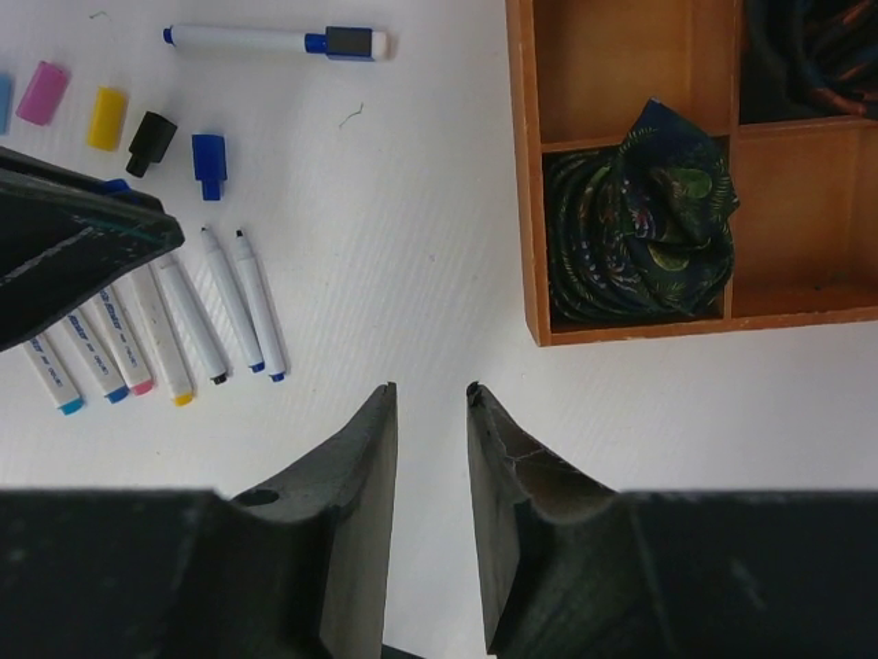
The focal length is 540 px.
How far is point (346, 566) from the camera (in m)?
0.06
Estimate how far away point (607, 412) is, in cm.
31.1
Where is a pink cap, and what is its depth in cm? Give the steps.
Location: (44, 95)
Endpoints: (31, 121), (57, 66)
Size in pixels = √((57 - 31)² + (121 - 66)²) = 61 px
Real size ≈ 3.1 cm
Depth = focal length × real size / size in pixels = 540 × 3.1 / 61 = 27.4 cm
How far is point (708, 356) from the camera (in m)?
0.30
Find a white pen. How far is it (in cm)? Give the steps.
Location: (224, 280)
Endpoints: (204, 228), (261, 371)
Size in pixels = √((261 - 204)² + (371 - 228)²) = 154 px
Real size ≈ 8.4 cm
Depth = focal length × real size / size in pixels = 540 × 8.4 / 154 = 29.5 cm
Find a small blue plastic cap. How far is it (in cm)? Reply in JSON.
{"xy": [74, 405], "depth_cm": 31.6}
